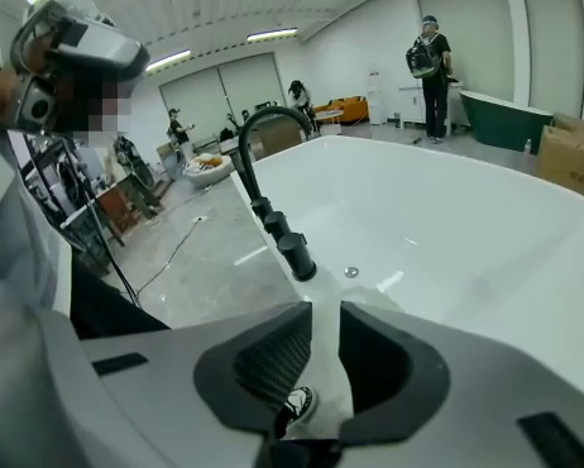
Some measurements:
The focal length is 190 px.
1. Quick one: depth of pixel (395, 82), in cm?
I'd estimate 270.6cm.
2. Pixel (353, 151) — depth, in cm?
It's 101.2cm away.
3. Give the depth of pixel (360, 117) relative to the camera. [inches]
Around 150.5in.
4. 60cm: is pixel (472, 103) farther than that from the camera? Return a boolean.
True
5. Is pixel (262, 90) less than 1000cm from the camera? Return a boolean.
True
